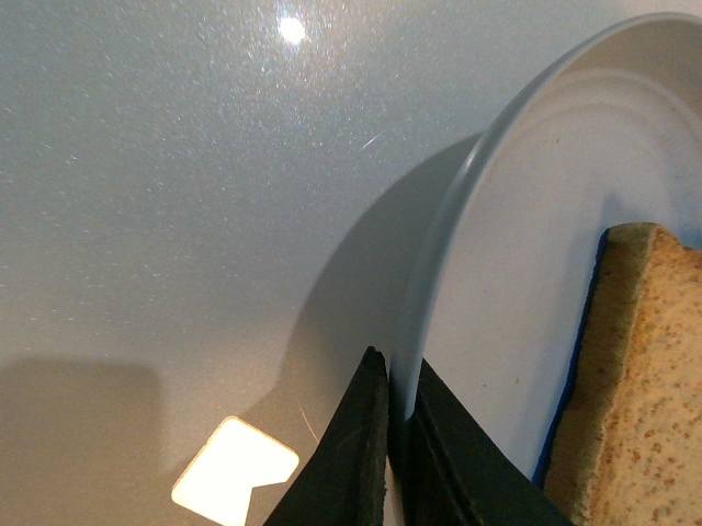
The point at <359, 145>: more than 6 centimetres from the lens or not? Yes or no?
yes
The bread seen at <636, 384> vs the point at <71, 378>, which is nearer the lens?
the point at <71, 378>
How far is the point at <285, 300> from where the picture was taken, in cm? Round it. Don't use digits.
twelve centimetres
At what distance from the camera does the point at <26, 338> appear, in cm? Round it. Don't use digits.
ten centimetres
